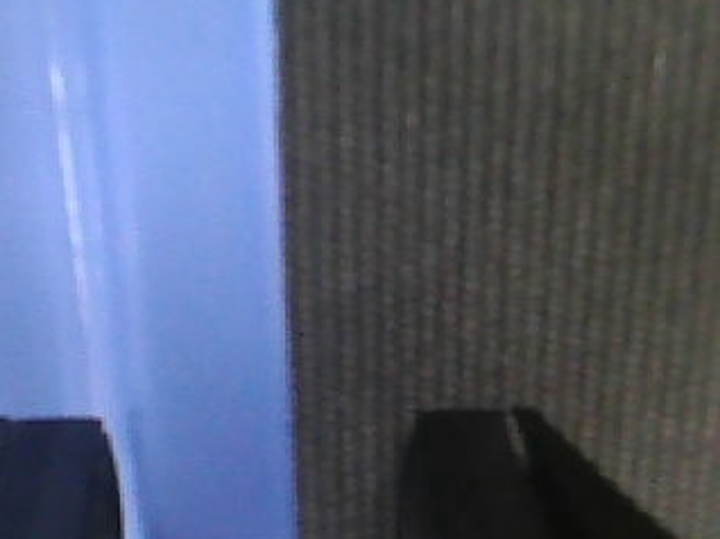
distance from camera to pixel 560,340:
135 mm
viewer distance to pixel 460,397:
138 mm
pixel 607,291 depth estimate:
133 mm
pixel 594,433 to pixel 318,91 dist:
54 mm
